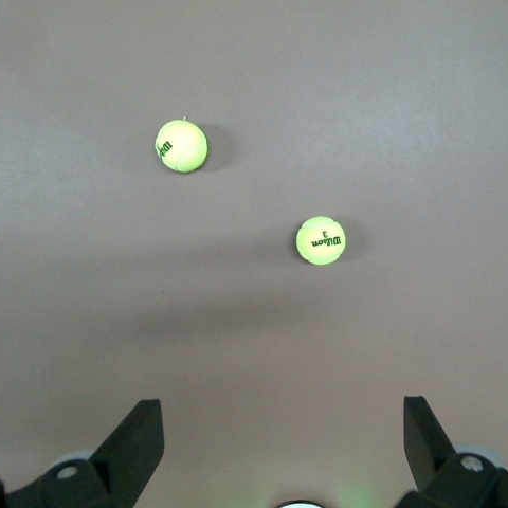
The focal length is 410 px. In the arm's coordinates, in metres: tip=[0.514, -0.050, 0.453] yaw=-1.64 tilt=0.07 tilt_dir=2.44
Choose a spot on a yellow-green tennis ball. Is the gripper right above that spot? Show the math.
Yellow-green tennis ball: pixel (321, 237)
Spot straight below the gripper: (311, 248)
Error right in the image ~ 0.012 m
Error up in the image ~ 0.015 m
Image right, in the arm's axes = (cos(yaw), sin(yaw)) = (cos(-1.64), sin(-1.64)) = (-0.069, -0.998)
Image up, in the arm's axes = (-sin(yaw), cos(yaw)) = (0.998, -0.069)
Move = error right * image right + error up * image up = 0.012 * (-0.069, -0.998) + 0.015 * (0.998, -0.069) = (0.014, -0.013) m
New position = tip + move = (0.514, -0.050) + (0.014, -0.013) = (0.528, -0.063) m
Length of the move = sqrt(0.014**2 + (-0.013)**2) = 0.019 m
Lined up (within 0.02 m)? 0.019 < 0.02, so yes
